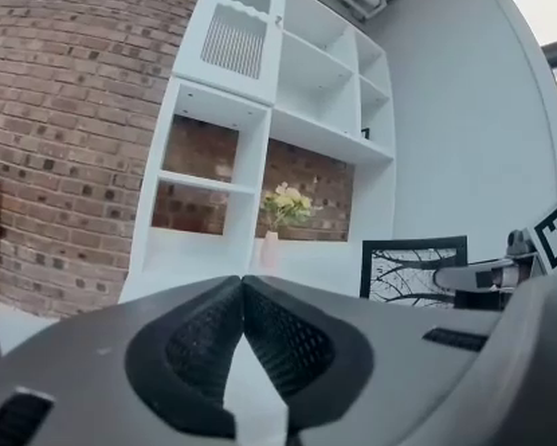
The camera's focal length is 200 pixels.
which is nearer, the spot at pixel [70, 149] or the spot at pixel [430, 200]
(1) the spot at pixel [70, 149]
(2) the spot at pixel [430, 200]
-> 1
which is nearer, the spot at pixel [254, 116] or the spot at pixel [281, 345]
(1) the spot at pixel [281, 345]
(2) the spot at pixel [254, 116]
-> 1
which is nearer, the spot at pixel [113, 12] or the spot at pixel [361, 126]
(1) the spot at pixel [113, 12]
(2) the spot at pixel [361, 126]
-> 1
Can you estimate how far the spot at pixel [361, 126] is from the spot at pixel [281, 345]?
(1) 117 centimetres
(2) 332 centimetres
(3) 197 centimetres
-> 1
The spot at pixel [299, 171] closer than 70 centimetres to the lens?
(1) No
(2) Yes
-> 1
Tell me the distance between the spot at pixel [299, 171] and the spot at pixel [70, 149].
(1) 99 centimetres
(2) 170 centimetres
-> 1
